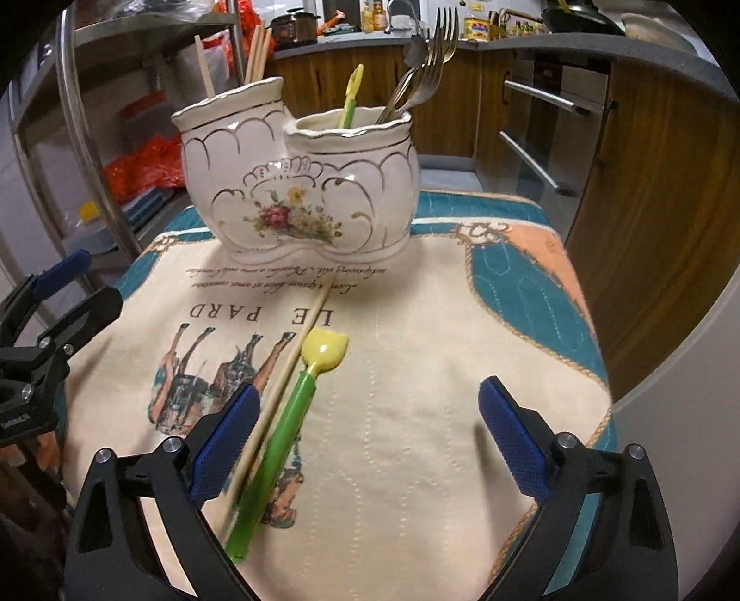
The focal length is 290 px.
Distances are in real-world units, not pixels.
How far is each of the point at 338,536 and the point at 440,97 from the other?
1.630m

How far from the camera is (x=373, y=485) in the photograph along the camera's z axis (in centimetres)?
10.8

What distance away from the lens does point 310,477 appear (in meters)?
0.111

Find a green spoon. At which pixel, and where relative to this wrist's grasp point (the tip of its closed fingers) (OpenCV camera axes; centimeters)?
(286, 425), offset (-4.1, 2.1, -0.5)

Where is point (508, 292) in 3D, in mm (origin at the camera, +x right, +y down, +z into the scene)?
(93, -9, 177)

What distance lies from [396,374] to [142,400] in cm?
16.5

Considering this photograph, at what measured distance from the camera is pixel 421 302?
17.7 centimetres

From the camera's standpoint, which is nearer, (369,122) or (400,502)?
(400,502)

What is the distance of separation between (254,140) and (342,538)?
21.5 cm

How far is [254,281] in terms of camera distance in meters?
0.201

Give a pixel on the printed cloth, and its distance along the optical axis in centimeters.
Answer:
(416, 370), 14.6 centimeters

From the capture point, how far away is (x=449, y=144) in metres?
1.358

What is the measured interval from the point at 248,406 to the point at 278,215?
0.127m

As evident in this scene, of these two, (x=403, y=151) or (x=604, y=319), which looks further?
(x=604, y=319)

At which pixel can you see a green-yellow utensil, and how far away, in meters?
[349,100], 0.171 meters

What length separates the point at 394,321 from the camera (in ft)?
0.553

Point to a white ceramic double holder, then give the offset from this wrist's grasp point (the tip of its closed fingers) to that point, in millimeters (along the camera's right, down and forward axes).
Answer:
(296, 185), offset (-46, -110, 30)

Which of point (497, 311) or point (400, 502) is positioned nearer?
point (400, 502)

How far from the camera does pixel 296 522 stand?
96mm

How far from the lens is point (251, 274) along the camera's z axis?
206 mm

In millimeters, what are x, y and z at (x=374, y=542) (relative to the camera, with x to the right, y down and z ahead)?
(2, 100, 89)
